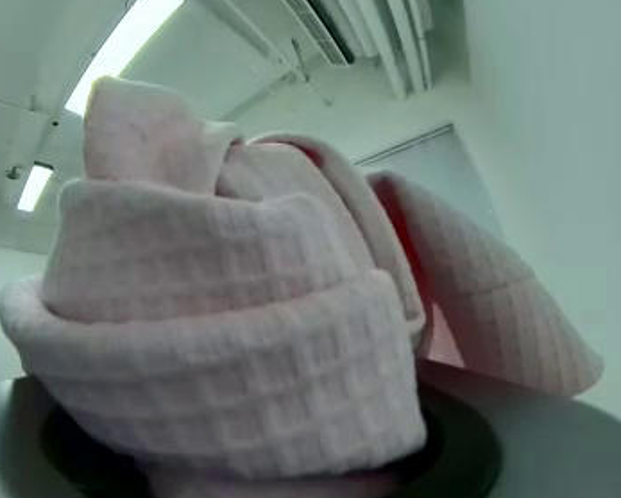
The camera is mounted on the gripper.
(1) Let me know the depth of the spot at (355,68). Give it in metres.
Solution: I'd say 2.207 m.
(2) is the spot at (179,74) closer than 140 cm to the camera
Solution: No.
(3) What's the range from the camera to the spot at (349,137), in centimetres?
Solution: About 220.6 cm from the camera.
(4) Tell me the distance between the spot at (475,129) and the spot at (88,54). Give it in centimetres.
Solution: About 293.2 cm apart.
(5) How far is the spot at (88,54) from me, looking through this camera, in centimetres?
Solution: I'd estimate 126.4 cm.
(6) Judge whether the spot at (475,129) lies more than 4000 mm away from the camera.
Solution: No.
